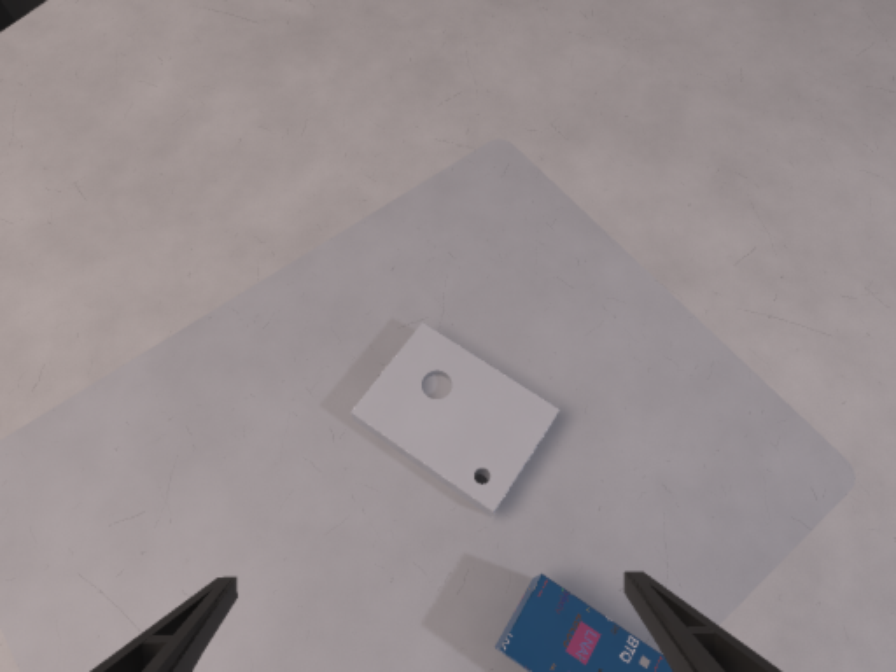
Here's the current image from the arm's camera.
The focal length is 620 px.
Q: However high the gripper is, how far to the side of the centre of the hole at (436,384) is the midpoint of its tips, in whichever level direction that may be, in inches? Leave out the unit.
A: 4.5
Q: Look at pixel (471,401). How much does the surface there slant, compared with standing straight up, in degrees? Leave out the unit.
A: 90
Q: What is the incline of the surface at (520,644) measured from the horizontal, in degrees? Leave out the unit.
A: 0
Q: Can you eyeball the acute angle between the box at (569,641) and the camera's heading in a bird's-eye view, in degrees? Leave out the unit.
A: 59
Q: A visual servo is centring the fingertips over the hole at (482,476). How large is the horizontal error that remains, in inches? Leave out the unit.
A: 2.7
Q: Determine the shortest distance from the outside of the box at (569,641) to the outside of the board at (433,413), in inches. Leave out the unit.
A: 1.5
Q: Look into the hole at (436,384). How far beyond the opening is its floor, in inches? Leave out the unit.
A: 0.3
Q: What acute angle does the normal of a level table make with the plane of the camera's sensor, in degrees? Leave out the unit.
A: 65
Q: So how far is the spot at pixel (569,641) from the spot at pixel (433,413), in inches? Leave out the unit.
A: 5.2
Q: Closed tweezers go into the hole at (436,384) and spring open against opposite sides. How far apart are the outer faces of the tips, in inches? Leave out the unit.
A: 0.7
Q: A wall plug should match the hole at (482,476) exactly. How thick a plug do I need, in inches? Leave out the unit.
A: 0.3
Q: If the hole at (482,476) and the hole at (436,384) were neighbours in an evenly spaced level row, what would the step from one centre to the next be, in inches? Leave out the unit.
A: 2.3
